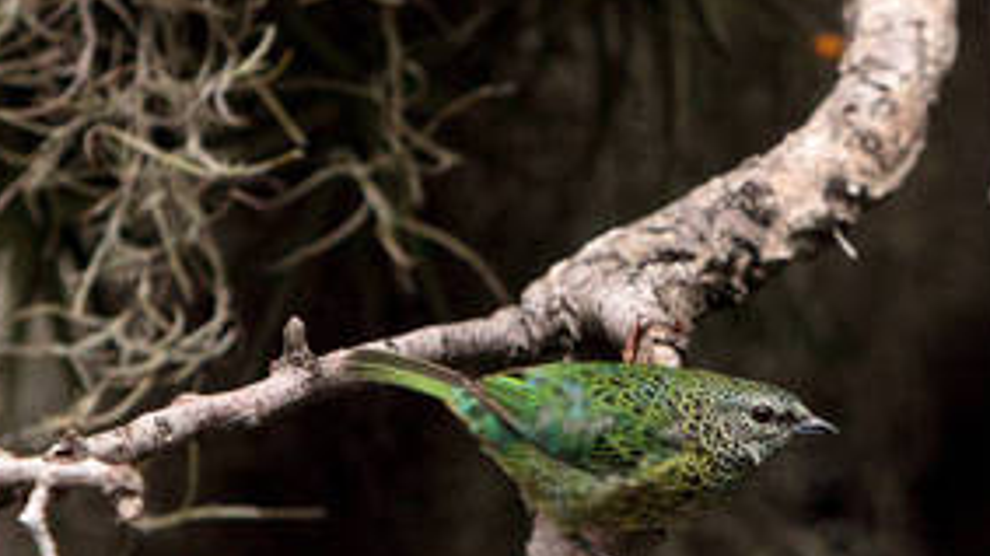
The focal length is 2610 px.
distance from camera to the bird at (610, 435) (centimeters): 65.3
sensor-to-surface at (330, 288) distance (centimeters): 81.1
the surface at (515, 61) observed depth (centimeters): 82.7
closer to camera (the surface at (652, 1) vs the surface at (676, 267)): surface at (676, 267)
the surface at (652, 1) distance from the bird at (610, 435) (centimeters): 21.7
